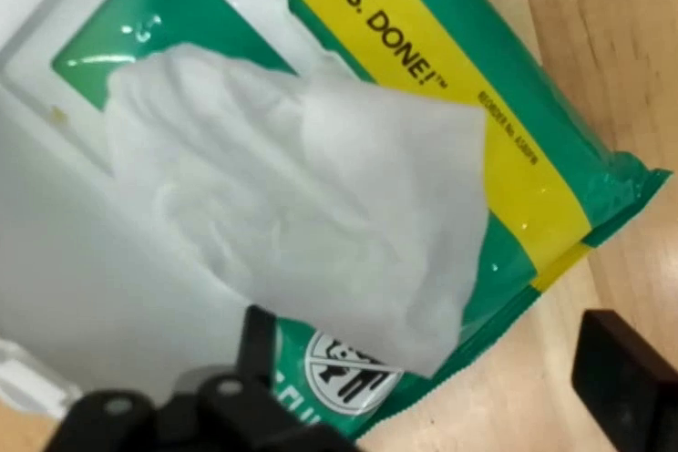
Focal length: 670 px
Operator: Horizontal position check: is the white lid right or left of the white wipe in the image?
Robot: Left.
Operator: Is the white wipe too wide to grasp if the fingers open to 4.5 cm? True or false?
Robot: True.
